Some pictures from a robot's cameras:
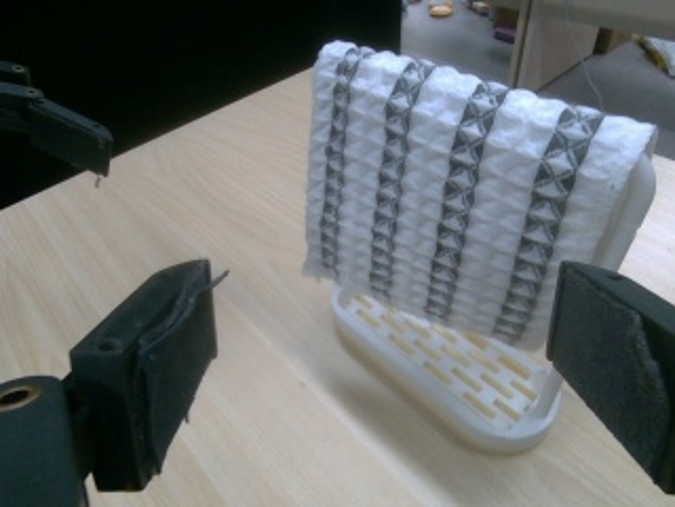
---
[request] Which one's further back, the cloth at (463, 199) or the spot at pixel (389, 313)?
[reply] the spot at pixel (389, 313)
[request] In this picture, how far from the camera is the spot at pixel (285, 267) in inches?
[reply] 15.2 in
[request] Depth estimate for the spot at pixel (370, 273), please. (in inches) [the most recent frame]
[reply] 9.8 in
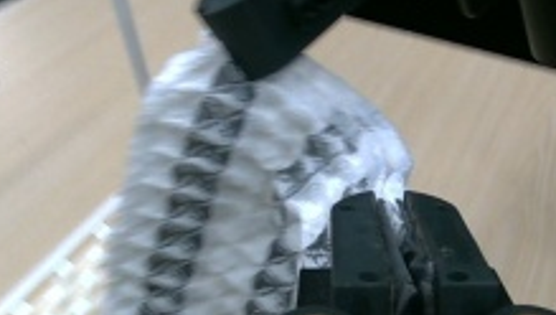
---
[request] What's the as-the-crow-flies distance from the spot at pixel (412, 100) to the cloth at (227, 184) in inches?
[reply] 14.0 in
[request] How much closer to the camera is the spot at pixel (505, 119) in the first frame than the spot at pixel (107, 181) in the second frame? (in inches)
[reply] 9.3 in
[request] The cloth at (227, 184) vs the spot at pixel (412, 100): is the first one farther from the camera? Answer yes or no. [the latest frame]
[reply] no
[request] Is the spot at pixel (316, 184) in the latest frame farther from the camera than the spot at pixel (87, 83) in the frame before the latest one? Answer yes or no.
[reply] no
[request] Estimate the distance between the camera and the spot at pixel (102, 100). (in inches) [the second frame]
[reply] 18.6 in
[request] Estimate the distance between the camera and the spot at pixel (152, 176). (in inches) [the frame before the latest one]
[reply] 19.7 in
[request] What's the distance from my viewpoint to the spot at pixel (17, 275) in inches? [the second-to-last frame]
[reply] 16.1 in
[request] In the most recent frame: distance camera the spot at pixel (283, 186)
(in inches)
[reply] 4.6 in
